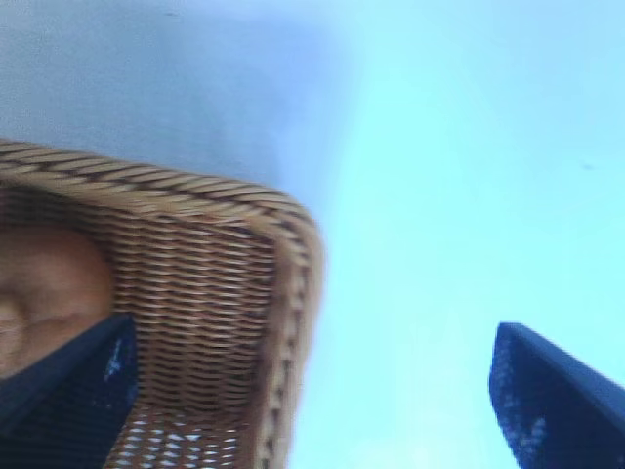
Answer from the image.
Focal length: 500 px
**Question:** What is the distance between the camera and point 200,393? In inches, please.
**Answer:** 12.2

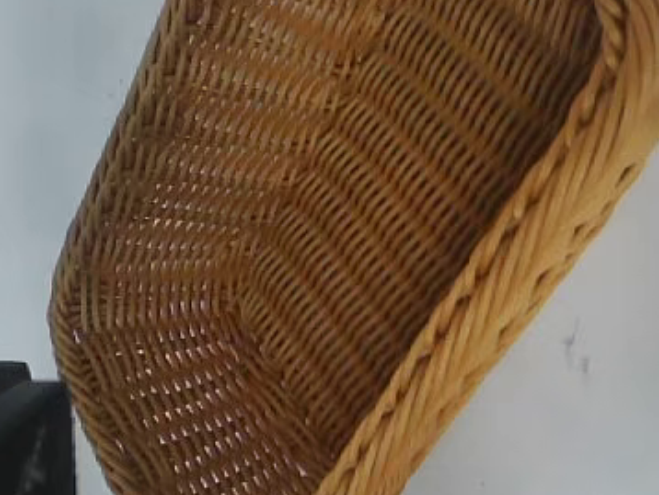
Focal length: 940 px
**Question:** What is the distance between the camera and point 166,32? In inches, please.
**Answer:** 13.9

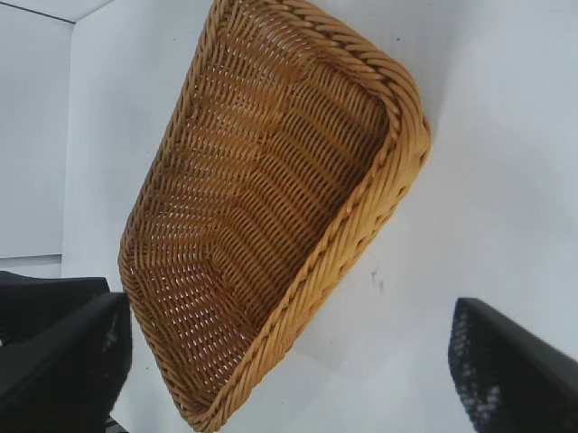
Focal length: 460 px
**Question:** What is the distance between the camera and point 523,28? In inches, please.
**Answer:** 10.2

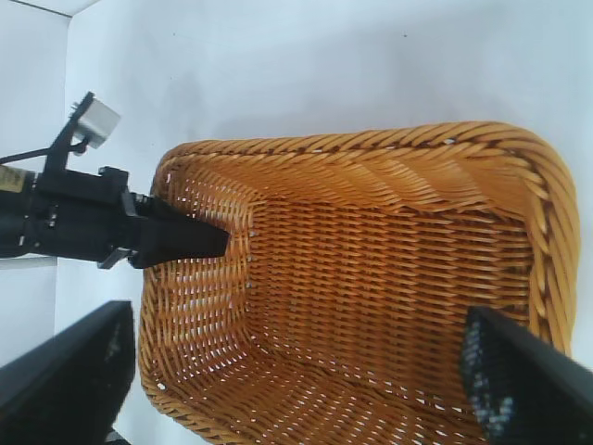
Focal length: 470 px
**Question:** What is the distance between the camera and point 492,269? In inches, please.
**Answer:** 10.3

